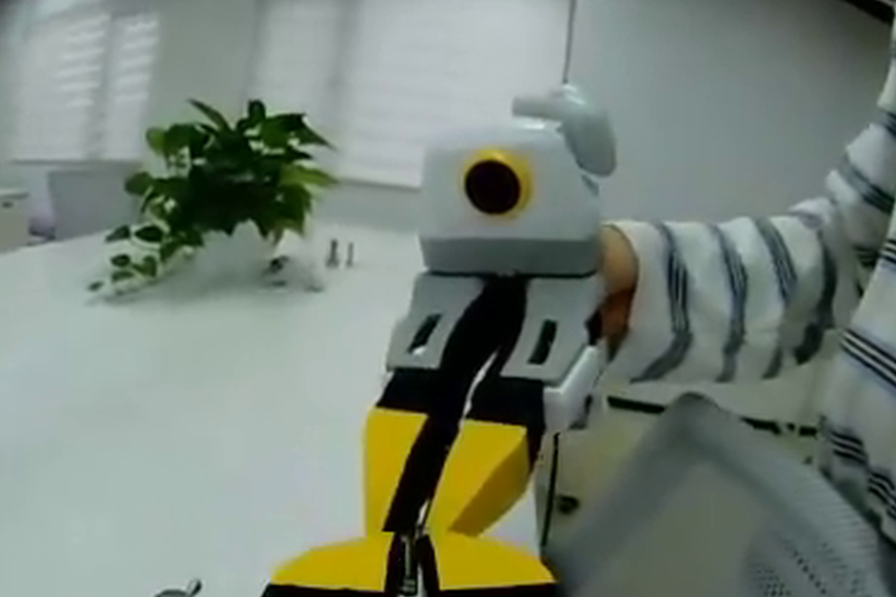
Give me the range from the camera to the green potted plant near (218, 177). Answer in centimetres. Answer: 86.8 centimetres
